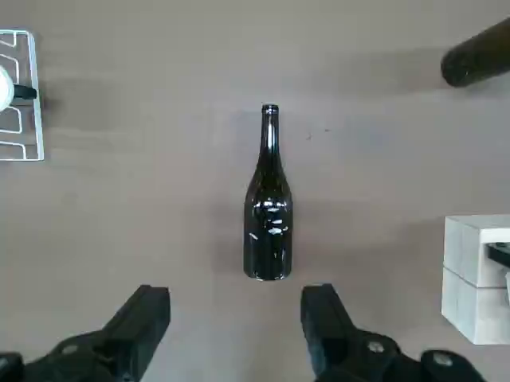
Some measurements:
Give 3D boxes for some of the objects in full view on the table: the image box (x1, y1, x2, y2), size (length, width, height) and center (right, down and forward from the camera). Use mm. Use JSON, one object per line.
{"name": "dark glass wine bottle", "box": [244, 104, 292, 281], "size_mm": [287, 82, 83], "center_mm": [24, 0, 535]}

